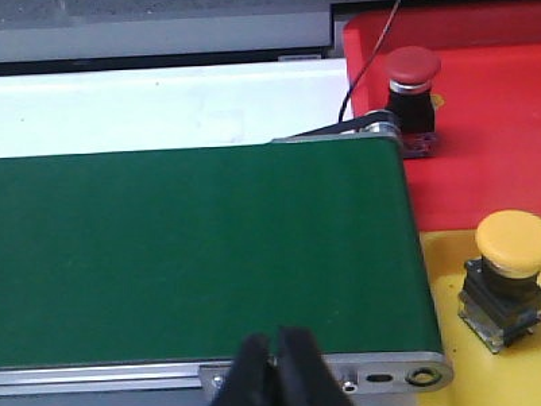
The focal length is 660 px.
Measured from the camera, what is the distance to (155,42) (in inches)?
23.10

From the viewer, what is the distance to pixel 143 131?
1.764 ft

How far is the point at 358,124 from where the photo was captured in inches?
16.29

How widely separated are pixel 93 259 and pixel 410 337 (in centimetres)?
16.7

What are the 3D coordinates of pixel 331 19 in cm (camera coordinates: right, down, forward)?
(5.2, -15.8, 57.3)

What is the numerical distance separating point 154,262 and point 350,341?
0.11 meters

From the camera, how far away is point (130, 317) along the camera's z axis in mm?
322

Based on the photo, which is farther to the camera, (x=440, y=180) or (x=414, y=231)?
(x=440, y=180)

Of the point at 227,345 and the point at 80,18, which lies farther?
the point at 80,18

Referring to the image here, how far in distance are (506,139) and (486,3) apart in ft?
0.43

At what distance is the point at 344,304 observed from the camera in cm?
31.9

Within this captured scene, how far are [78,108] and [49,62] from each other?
0.233 ft

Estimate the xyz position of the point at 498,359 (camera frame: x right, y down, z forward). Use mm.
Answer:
(125, 86, 365)

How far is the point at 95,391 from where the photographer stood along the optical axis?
0.32 meters

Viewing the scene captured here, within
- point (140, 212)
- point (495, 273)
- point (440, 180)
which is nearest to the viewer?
point (495, 273)

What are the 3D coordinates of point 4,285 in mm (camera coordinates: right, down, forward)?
(-136, 42, 342)

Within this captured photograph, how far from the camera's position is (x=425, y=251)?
15.67 inches

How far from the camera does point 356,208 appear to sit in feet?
1.19

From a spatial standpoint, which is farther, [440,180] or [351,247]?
[440,180]

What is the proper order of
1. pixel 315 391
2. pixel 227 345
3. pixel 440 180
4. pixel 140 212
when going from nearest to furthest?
pixel 315 391 → pixel 227 345 → pixel 140 212 → pixel 440 180

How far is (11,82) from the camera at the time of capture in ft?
1.97

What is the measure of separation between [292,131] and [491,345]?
0.763 ft

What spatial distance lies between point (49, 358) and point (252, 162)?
0.516 ft
